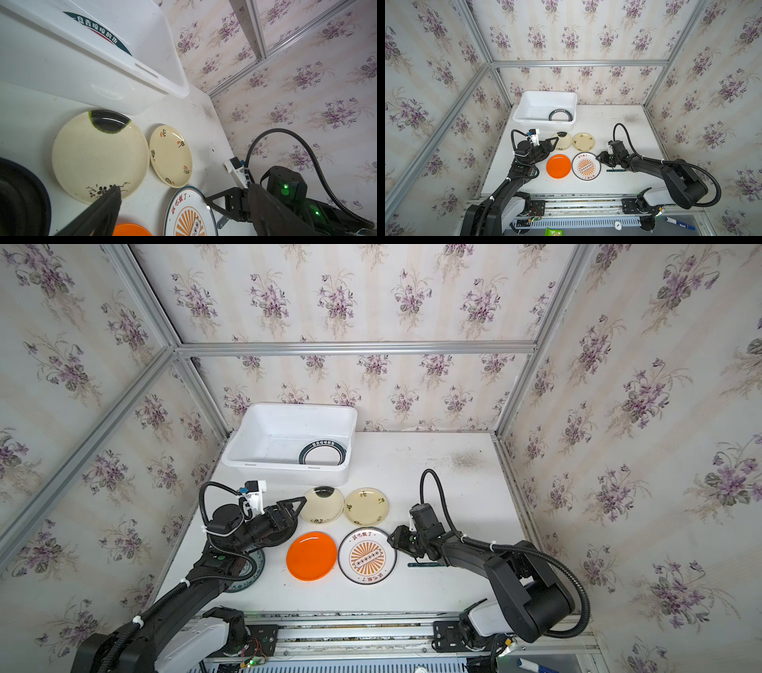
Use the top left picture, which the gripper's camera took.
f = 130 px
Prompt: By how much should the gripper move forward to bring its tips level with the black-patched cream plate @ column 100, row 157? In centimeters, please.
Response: 10.9 cm

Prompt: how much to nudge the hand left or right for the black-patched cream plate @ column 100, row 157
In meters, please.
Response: 0.142 m to the left

